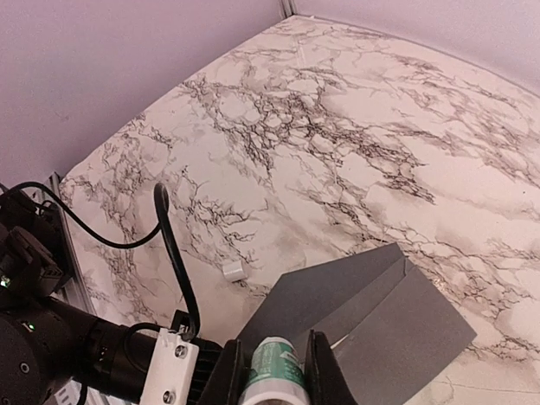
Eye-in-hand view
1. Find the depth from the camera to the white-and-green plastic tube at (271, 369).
73 millimeters.
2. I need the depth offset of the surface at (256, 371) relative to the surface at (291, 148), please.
-324 millimeters.
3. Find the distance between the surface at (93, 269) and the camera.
365 millimeters.
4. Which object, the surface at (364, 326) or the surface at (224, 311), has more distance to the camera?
The surface at (224, 311).
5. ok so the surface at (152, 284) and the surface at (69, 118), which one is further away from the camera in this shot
The surface at (69, 118).
